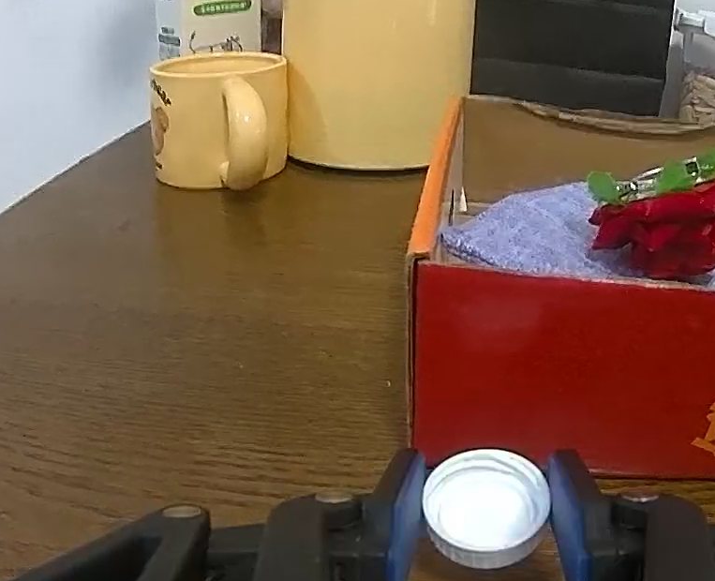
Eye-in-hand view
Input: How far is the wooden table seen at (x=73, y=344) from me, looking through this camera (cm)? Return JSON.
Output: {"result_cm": 28.4}
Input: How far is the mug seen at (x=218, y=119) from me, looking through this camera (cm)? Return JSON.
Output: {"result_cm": 42.1}
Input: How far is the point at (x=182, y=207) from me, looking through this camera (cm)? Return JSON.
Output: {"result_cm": 42.3}
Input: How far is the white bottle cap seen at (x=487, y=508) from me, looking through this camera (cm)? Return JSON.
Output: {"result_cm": 12.9}
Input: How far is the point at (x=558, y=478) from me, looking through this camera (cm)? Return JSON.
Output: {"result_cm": 12.2}
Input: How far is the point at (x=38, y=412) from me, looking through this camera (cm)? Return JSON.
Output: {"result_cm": 24.2}
